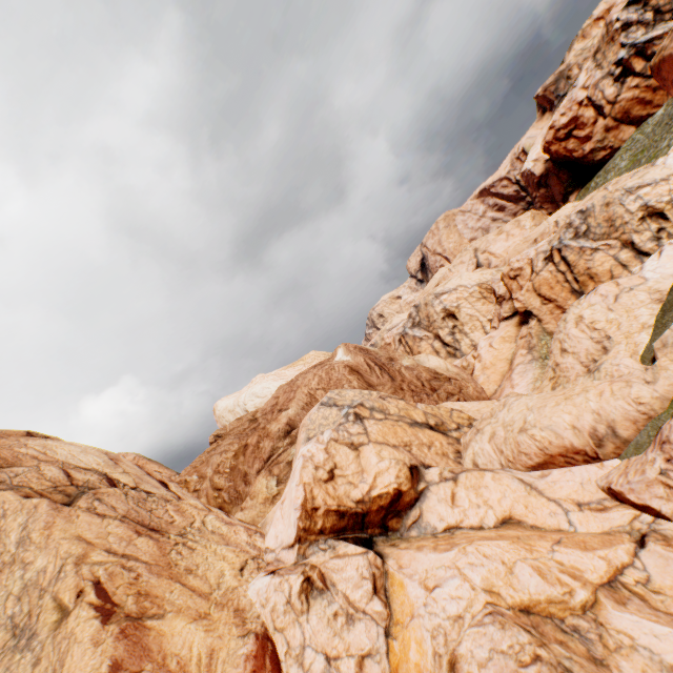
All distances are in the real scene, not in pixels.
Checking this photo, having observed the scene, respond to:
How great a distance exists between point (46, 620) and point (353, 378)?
646 inches

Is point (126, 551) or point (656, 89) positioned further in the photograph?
point (656, 89)

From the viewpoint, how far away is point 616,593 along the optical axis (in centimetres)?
718

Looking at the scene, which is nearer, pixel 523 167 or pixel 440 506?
pixel 440 506

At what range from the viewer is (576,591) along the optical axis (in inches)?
292

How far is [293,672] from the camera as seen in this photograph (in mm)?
8859

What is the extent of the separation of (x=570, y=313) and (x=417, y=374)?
1225cm

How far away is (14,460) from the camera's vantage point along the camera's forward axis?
1366 cm

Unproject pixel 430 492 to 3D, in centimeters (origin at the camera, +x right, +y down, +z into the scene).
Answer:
(333, 553, 1192)

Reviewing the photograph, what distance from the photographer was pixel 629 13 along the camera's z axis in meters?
46.9

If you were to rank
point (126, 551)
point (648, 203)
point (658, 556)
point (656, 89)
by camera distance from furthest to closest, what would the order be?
point (656, 89) > point (648, 203) > point (126, 551) > point (658, 556)

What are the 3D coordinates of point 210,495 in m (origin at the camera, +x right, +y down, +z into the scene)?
(-6.79, 8.61, 18.19)

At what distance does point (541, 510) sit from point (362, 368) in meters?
13.8

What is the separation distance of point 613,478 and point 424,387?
14.6 meters

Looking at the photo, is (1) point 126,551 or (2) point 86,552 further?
(1) point 126,551

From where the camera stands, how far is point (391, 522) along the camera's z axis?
11914 mm

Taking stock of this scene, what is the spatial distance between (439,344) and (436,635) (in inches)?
1673

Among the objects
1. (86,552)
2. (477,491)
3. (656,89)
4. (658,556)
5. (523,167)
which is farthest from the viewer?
(523,167)

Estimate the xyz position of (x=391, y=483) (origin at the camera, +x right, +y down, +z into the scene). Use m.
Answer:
(1.95, 5.18, 11.88)

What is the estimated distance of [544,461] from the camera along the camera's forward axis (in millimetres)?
11031

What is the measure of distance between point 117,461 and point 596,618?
2034 centimetres

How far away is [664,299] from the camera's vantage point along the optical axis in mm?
11188

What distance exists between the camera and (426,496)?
38.9 ft
